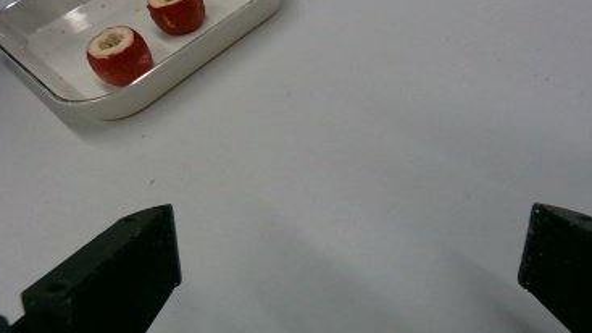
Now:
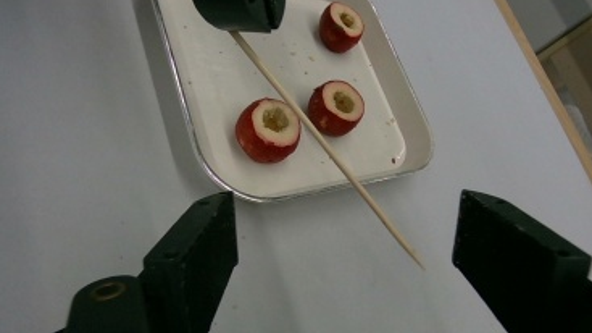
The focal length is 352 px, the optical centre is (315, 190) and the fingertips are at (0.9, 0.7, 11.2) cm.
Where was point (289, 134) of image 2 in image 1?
[125, 41]
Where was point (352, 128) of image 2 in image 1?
[197, 7]
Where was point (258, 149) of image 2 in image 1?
[111, 69]
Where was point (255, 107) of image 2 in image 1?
[90, 44]
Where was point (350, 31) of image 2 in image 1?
out of view
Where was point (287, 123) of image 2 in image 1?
[122, 36]
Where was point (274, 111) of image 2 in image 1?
[107, 37]
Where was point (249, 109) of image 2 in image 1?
[87, 49]
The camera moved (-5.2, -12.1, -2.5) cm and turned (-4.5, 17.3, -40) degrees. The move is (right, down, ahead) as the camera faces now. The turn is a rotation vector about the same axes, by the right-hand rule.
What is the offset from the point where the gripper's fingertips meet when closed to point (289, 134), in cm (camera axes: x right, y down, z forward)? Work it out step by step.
Same point in image 1: (125, 41)
Lens distortion: small
Without the rotation = (125, 41) rotated by (4.5, -17.3, 40) degrees = (155, -173)
Shift in y = -173 - 134 = -307 px
Pixels from centre = -173 - 190 = -363 px
Depth = (focal length * move down - pixels from centre * move ahead) / shift = (352 * (-12.1) - (-363) * (-2.5)) / (-307) = (-4259.2 - 907.5) / (-307) = -5166.7 / (-307) = 16.8 cm
Right of the camera = (x - centre x) * depth / focal length = (289 - 315) * 16.8 / 352 = -1.2 cm
Down from the camera = (y - centre y) * depth / focal length = (134 - 190) * 16.8 / 352 = -2.7 cm
From the fingertips = (right, down, depth) - fingertips = (-1.2, -2.7, 16.8) - (0.9, 0.7, 11.2) = (-2.1, -3.4, 5.6) cm
If I closed now, would that point be between the fingertips? no
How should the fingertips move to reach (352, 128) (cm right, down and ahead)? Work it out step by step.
Same point in image 1: (197, 7)
Lens distortion: small
Without the rotation = (197, 7) rotated by (4.5, -17.3, 40) degrees = (252, -125)
Shift in y = -125 - 128 = -253 px
Pixels from centre = -125 - 190 = -315 px
Depth = (focal length * move down - pixels from centre * move ahead) / shift = (352 * (-12.1) - (-315) * (-2.5)) / (-253) = (-4259.2 - 787.5) / (-253) = -5046.7 / (-253) = 19.9 cm
Right of the camera = (x - centre x) * depth / focal length = (352 - 315) * 19.9 / 352 = 2.1 cm
Down from the camera = (y - centre y) * depth / focal length = (128 - 190) * 19.9 / 352 = -3.5 cm
From the fingertips = (right, down, depth) - fingertips = (2.1, -3.5, 19.9) - (0.9, 0.7, 11.2) = (1.2, -4.2, 8.7) cm
If I closed now, would that point be between the fingertips? no
